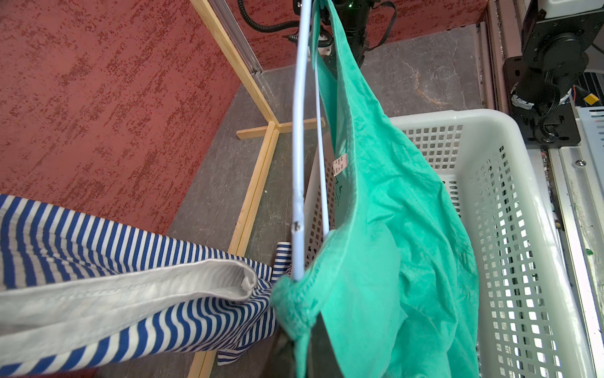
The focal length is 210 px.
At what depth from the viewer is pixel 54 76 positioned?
39.0cm

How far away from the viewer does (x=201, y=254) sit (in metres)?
0.328

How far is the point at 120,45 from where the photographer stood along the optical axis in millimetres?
474

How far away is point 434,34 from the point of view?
537 mm

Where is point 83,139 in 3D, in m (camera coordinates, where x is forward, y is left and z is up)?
(0.432, 0.442, 0.092)

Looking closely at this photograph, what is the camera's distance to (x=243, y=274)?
0.169m

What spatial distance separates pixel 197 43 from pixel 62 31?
12.12 inches

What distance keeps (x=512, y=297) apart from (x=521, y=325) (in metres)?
0.025

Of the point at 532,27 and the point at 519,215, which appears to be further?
the point at 532,27

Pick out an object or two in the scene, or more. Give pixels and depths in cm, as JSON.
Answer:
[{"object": "laundry basket", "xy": [483, 196], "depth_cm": 29.8}]

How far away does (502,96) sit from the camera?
1.282 feet

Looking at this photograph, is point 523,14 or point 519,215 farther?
point 523,14

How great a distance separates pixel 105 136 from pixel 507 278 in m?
0.727

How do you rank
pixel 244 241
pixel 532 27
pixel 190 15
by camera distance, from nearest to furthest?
1. pixel 532 27
2. pixel 244 241
3. pixel 190 15

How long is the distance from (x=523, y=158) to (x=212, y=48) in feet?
2.635

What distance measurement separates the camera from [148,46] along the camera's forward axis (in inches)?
20.63

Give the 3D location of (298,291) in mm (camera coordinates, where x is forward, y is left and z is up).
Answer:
(72, 1, -33)

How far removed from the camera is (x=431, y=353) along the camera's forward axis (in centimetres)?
20.1
